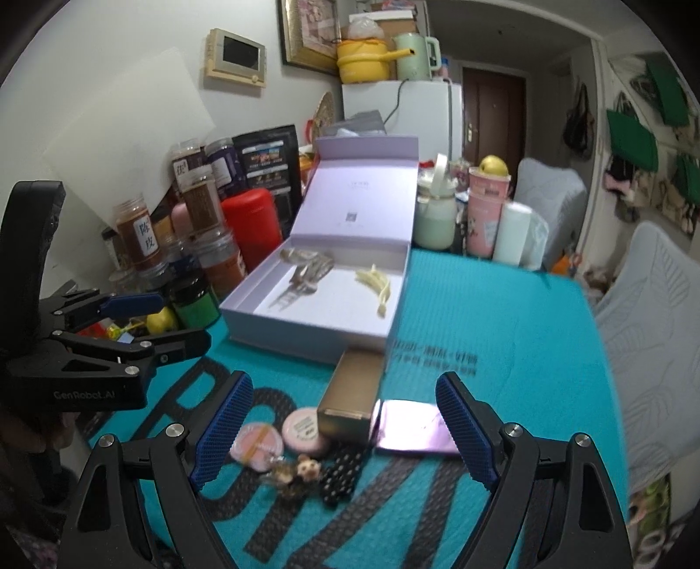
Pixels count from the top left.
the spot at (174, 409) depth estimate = 10.2 inches
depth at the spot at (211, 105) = 18.6 inches
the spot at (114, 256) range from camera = 13.3 inches
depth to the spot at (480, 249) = 19.6 inches
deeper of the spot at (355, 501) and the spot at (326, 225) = The spot at (326, 225)
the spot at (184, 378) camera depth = 11.9 inches
